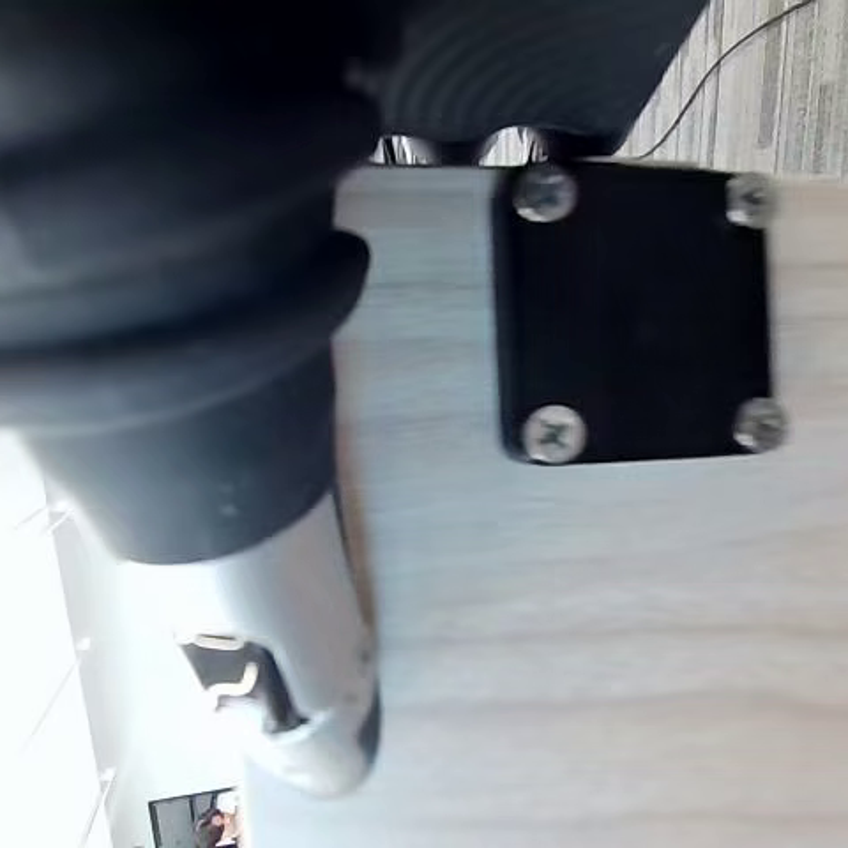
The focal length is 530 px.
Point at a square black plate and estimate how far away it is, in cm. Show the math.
Position in the image: (633, 310)
Opposite edges: (627, 163), (644, 459)
Apparent size = √((644 − 627)² + (459 − 163)²) = 296 px
True size ≈ 4.3 cm
Distance = focal length × true size ÷ apparent size = 530 × 4.3 ÷ 296 = 7.7 cm
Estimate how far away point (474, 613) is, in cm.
8.0
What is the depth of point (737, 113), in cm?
87.9
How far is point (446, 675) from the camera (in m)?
0.08
